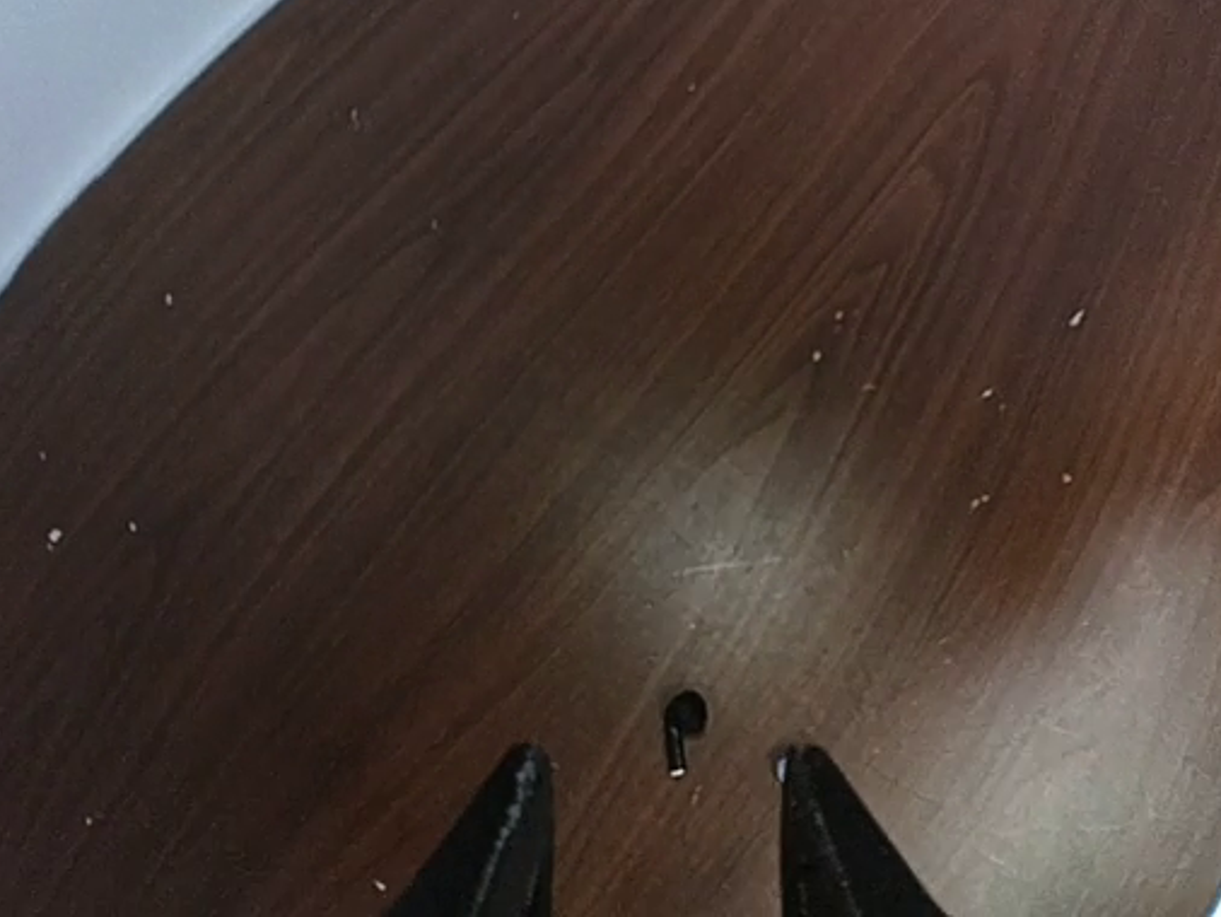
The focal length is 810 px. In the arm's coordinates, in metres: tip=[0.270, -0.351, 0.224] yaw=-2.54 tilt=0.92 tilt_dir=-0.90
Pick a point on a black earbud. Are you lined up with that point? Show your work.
Black earbud: pixel (684, 729)
Spot straight below the gripper: (708, 768)
Error right in the image ≈ -0.009 m
Error up in the image ≈ 0.015 m
Image right, in the arm's axes = (cos(yaw), sin(yaw)) = (cos(-2.54), sin(-2.54)) = (-0.824, -0.566)
Image up, in the arm's axes = (-sin(yaw), cos(yaw)) = (0.566, -0.824)
Move = error right × image right + error up × image up = -0.009 × (-0.824, -0.566) + 0.015 × (0.566, -0.824) = (0.016, -0.007) m
New position = tip + move = (0.270, -0.351) + (0.016, -0.007) = (0.286, -0.358) m
Length of the move = √(0.016² + (-0.007)²) = 0.017 m
Lined up (within 0.02 m)? 0.017 < 0.02, so yes
